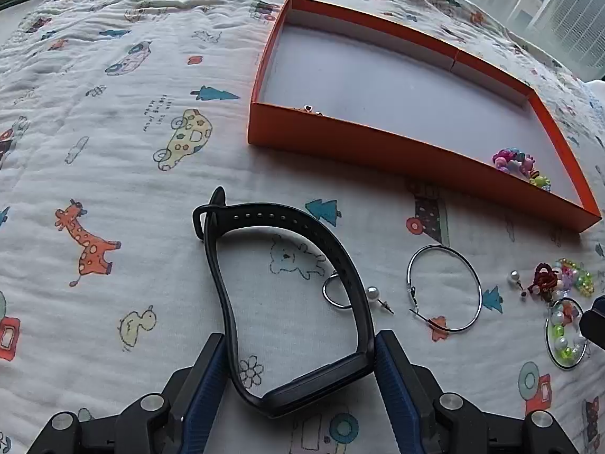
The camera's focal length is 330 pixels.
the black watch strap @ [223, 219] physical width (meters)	0.06
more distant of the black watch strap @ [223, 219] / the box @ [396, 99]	box
